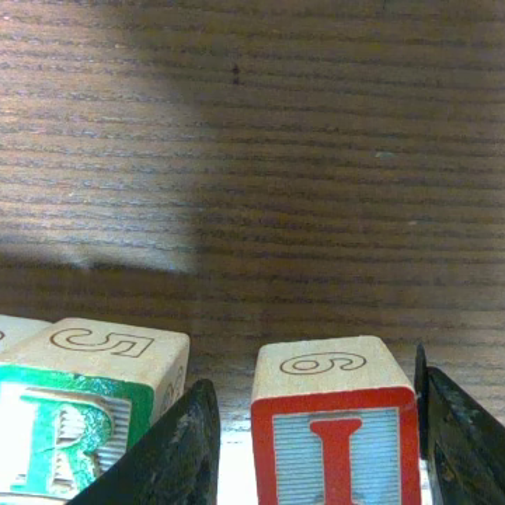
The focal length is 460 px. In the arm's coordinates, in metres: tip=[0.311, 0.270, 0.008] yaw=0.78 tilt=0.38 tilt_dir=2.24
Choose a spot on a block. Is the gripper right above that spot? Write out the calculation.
Block: pixel (333, 406)
Going straight down, the gripper lands at: (307, 418)
Gap right in the image ~ 0.003 m
Gap up in the image ~ 0.008 m
Image right, in the arm's axes = (cos(yaw), sin(yaw)) = (cos(0.78), sin(0.78)) = (0.711, 0.703)
Image up, in the arm's axes = (-sin(yaw), cos(yaw)) = (-0.703, 0.711)
Move = gap right * image right + gap up * image up = 0.003 * (0.711, 0.703) + 0.008 * (-0.703, 0.711) = (-0.003, 0.008) m
Target = tip + move = (0.311, 0.270) + (-0.003, 0.008) = (0.308, 0.278) m
Distance to move = sqrt((-0.003)**2 + 0.008**2) = 0.009 m
Lined up (within 0.02 m)? 0.009 < 0.02, so yes
